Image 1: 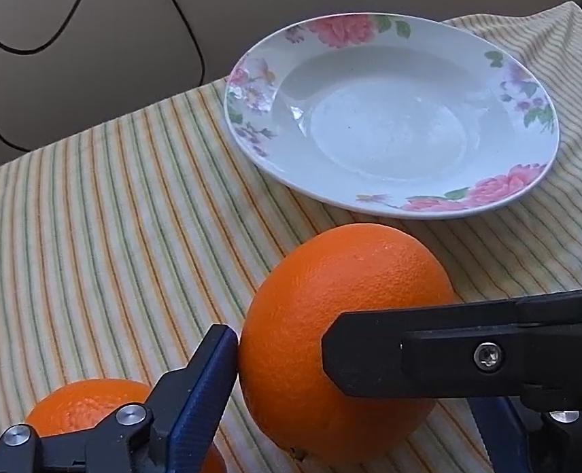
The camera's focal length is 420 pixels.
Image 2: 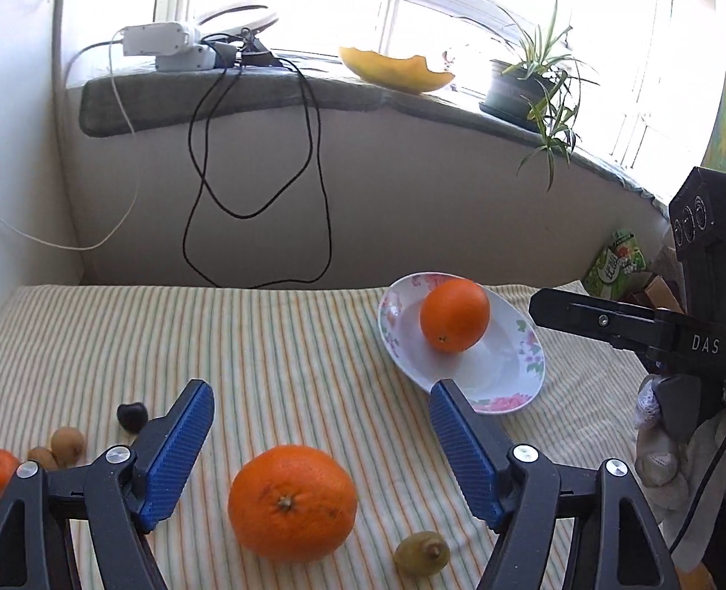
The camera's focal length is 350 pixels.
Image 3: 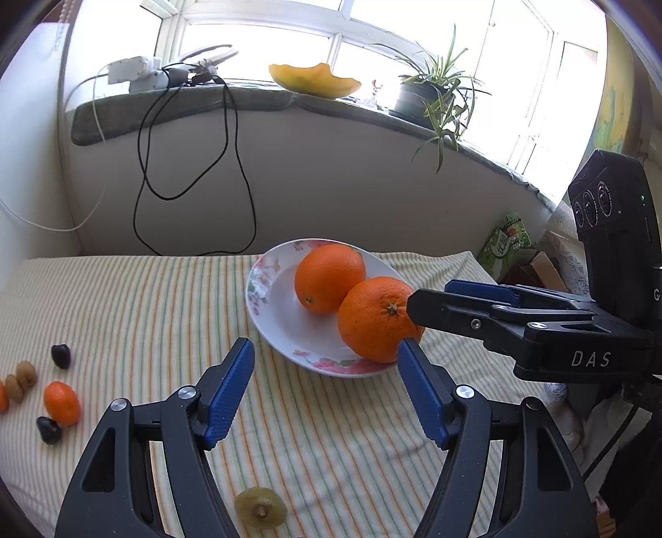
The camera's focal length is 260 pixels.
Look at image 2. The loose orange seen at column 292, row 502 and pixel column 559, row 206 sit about 74.2 centimeters from each other.
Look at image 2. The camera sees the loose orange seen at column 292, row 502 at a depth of 15.0 centimeters.
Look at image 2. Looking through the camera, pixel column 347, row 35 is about 95.8 centimeters away.
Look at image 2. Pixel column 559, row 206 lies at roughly 64.9 centimeters from the camera.
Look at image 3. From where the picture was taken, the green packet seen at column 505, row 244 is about 68.3 centimeters away.
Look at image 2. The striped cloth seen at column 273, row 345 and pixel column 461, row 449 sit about 23.4 centimeters from each other.
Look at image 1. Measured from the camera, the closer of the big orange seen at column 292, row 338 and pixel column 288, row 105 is the big orange seen at column 292, row 338.
